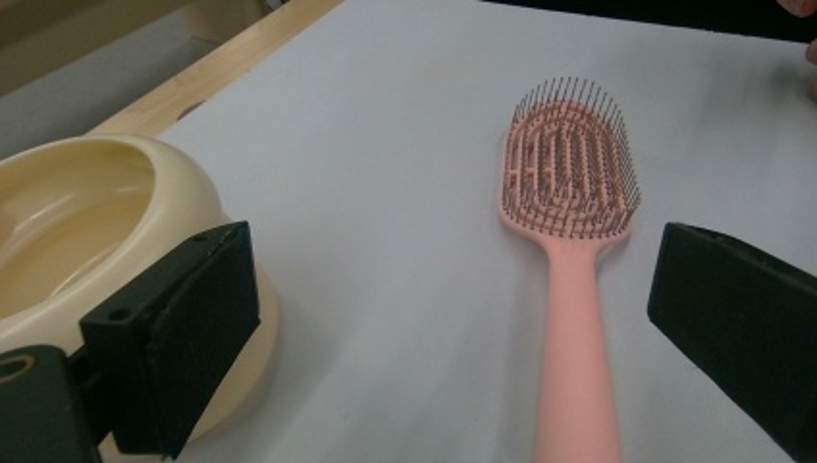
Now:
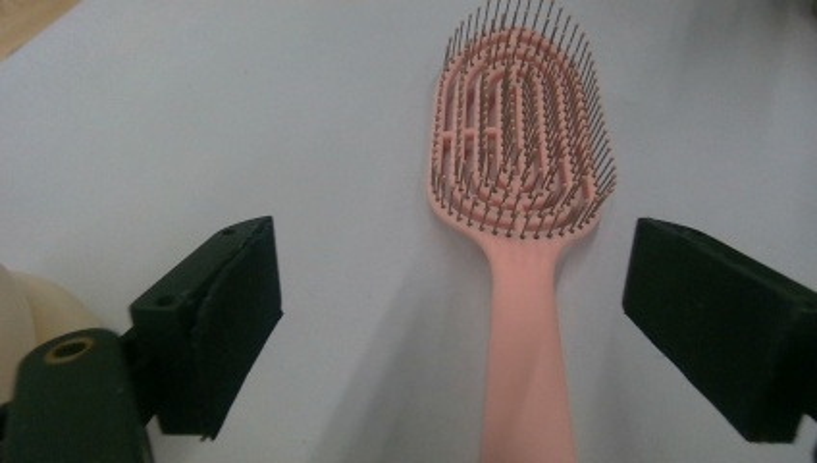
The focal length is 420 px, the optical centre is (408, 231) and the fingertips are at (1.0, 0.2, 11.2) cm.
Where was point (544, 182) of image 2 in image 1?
[586, 203]
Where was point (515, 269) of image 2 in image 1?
[566, 259]
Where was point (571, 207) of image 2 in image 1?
[607, 220]
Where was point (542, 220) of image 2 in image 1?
[585, 228]
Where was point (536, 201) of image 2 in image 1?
[580, 215]
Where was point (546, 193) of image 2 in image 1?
[588, 210]
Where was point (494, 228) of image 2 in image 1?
[550, 231]
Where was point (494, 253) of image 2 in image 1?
[550, 247]
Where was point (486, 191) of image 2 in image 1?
[544, 209]
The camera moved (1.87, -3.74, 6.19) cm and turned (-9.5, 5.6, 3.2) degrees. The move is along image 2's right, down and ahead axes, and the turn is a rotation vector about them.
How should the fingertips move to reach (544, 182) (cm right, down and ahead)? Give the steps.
Match in image 1: (586, 203)
Lens distortion: small
With the camera's turn undone = (586, 203) rotated by (9.5, -5.6, -3.2) degrees = (540, 125)
Parallax in y = 125 - 182 = -57 px
Pixels from centre = 125 - 231 = -106 px
Depth = (focal length × move down - pixels from centre × move ahead) / parallax = (420 × (-3.74) - (-106) × 6.19) / (-57) = (-1570.8 - (-656.14)) / (-57) = -914.66 / (-57) = 16.0 cm
Right of the camera = (x - centre x) × depth / focal length = (544 - 408) × 16.0 / 420 = 5.2 cm
Down from the camera = (y - centre y) × depth / focal length = (182 - 231) × 16.0 / 420 = -1.9 cm
Offset = (right, down, depth) - fingertips = (5.2, -1.9, 16.0) - (1.0, 0.2, 11.2) = (4.2, -2.1, 4.8) cm
Between the fingers? no
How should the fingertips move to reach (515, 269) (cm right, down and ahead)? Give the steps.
Match in image 1: (566, 259)
Lens distortion: small
With the camera's turn undone = (566, 259) rotated by (9.5, -5.6, -3.2) degrees = (521, 182)
Parallax in y = 182 - 269 = -87 px
Pixels from centre = 182 - 231 = -49 px
Depth = (focal length × move down - pixels from centre × move ahead) / parallax = (420 × (-3.74) - (-49) × 6.19) / (-87) = (-1570.8 - (-303.31)) / (-87) = -1267.49 / (-87) = 14.6 cm
Right of the camera = (x - centre x) × depth / focal length = (515 - 408) × 14.6 / 420 = 3.7 cm
Down from the camera = (y - centre y) × depth / focal length = (269 - 231) × 14.6 / 420 = 1.3 cm
Offset = (right, down, depth) - fingertips = (3.7, 1.3, 14.6) - (1.0, 0.2, 11.2) = (2.7, 1.1, 3.4) cm
Between the fingers? no
